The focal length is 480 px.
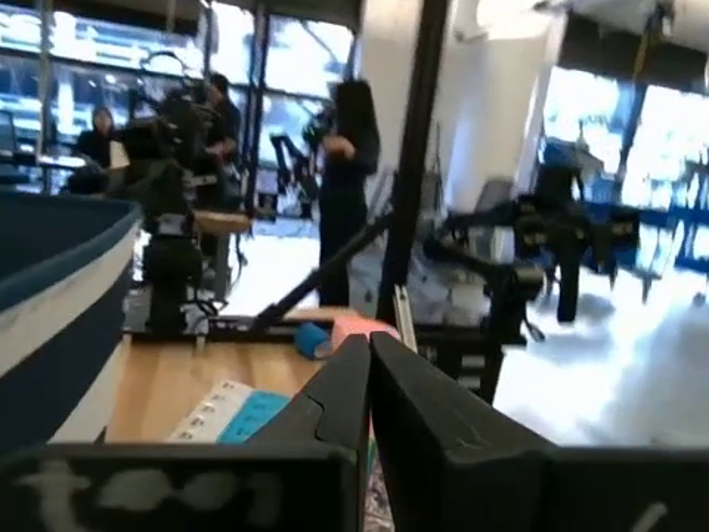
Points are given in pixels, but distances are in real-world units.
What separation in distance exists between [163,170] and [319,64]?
3.199 m

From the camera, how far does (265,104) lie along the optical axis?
3.423m

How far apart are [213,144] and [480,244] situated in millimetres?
628

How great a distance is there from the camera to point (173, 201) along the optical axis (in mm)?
555

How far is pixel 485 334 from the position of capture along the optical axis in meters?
0.921

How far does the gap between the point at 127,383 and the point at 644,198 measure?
4.425m

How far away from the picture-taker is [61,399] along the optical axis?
24.1cm

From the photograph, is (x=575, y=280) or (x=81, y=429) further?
(x=575, y=280)

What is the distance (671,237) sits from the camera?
13.254 ft

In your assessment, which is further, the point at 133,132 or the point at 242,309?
the point at 242,309

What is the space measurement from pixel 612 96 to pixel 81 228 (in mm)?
4390

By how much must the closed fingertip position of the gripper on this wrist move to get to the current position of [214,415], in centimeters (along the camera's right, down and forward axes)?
(-15.2, 13.8, 38.5)

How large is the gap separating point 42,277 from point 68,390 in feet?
0.317

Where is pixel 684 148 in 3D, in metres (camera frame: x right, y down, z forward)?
(2.654, -0.946, 3.967)

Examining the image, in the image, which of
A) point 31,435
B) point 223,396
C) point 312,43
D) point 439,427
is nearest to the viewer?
point 439,427

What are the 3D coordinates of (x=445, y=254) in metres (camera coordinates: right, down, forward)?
(0.200, -0.024, 1.074)

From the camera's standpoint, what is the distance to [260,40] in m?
3.333

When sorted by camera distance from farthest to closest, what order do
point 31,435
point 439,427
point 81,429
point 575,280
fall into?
1. point 575,280
2. point 81,429
3. point 31,435
4. point 439,427

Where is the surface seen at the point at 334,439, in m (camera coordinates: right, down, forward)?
(-0.003, 0.022, 0.060)

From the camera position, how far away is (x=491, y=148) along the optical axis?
3529mm

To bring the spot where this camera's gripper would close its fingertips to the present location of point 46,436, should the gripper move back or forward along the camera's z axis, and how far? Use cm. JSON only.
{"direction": "forward", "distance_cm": 12.2}

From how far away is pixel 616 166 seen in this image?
3.995 metres

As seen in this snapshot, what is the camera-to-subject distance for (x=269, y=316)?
0.790m

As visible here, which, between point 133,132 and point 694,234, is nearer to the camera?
point 133,132

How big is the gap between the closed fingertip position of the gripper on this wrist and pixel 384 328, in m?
0.579

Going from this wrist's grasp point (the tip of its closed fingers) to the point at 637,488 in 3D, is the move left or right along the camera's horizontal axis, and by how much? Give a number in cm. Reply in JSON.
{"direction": "right", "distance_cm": 1.7}

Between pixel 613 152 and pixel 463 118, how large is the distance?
140.8cm
